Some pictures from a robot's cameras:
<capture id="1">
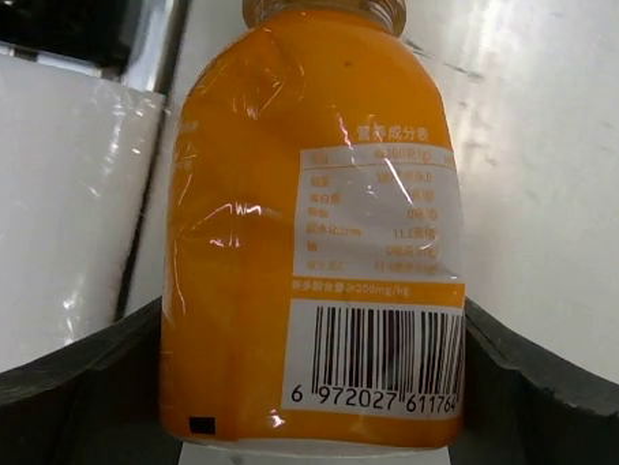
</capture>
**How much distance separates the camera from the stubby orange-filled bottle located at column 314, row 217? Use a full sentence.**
In camera coordinates, the stubby orange-filled bottle located at column 314, row 217 has a depth of 9.6 centimeters.

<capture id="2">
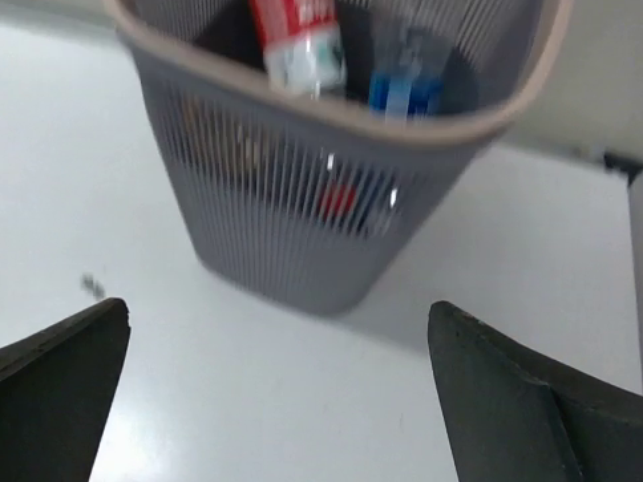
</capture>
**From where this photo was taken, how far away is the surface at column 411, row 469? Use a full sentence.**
From where the picture was taken, the surface at column 411, row 469 is about 46.1 centimeters away.

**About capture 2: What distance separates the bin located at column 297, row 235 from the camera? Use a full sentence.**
The estimated depth of the bin located at column 297, row 235 from the camera is 35.8 centimeters.

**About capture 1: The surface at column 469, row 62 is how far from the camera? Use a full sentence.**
The surface at column 469, row 62 sits 15.4 centimeters from the camera.

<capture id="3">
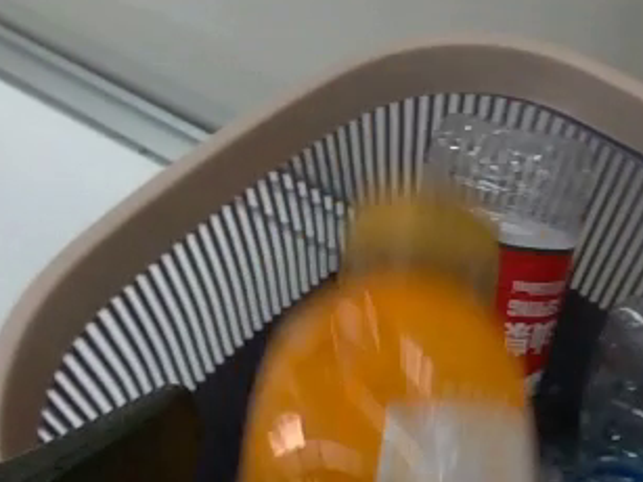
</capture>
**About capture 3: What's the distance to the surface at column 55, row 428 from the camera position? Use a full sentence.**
From the lens, the surface at column 55, row 428 is about 25.2 centimeters away.

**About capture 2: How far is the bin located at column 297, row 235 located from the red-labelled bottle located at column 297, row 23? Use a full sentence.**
Measured point to point, the bin located at column 297, row 235 and the red-labelled bottle located at column 297, row 23 are 15.3 centimeters apart.

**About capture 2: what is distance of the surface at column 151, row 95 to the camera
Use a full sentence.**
From where the picture was taken, the surface at column 151, row 95 is about 29.6 centimeters away.

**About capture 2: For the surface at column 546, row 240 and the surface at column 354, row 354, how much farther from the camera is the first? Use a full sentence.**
The depth of the surface at column 546, row 240 exceeds that of the surface at column 354, row 354 by 9.4 centimeters.

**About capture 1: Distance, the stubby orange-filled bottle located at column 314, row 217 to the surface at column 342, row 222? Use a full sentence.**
Measured in 3D, the distance from the stubby orange-filled bottle located at column 314, row 217 to the surface at column 342, row 222 is 0.5 centimeters.

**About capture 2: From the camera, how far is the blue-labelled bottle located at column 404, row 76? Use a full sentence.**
The z-distance from the camera to the blue-labelled bottle located at column 404, row 76 is 40.7 centimeters.

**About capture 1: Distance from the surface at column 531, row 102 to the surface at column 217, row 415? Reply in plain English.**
Straight-line distance, the surface at column 217, row 415 to the surface at column 531, row 102: 12.2 centimeters.

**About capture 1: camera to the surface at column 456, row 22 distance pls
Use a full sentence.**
Looking through the camera, the surface at column 456, row 22 is about 15.4 centimeters away.

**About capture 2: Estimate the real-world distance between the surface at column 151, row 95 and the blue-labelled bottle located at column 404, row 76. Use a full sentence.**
A string stretched from the surface at column 151, row 95 to the blue-labelled bottle located at column 404, row 76 would measure 20.1 centimeters.

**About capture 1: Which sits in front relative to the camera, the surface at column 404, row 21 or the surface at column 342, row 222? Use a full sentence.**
Comparing the surface at column 404, row 21 and the surface at column 342, row 222, the smaller distance from the camera belongs to the surface at column 342, row 222.

